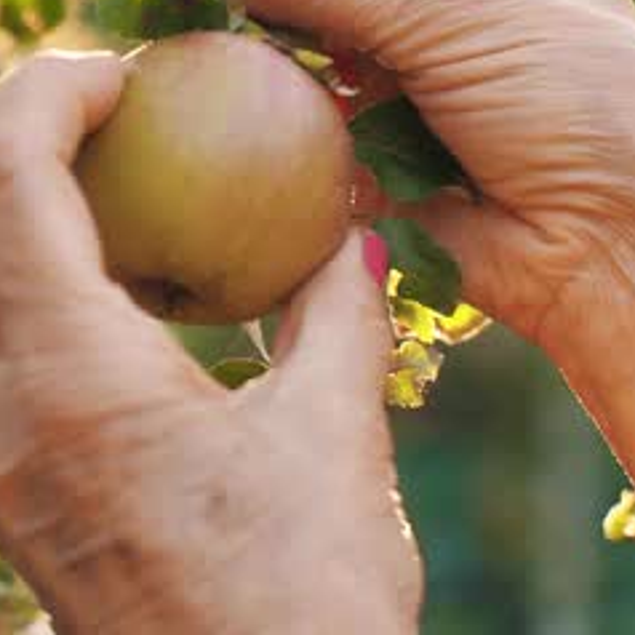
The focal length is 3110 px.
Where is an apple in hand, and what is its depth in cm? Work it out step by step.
Position in the image: (217, 180)
Edges: (201, 324), (233, 36)
Apparent size = √((233 - 201)² + (324 - 36)²) = 290 px
Real size ≈ 6.5 cm
Depth = focal length × real size / apparent size = 3110 × 6.5 / 290 = 69.7 cm
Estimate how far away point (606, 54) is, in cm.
73.8
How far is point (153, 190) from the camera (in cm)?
69.2
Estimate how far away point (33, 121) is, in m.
0.67
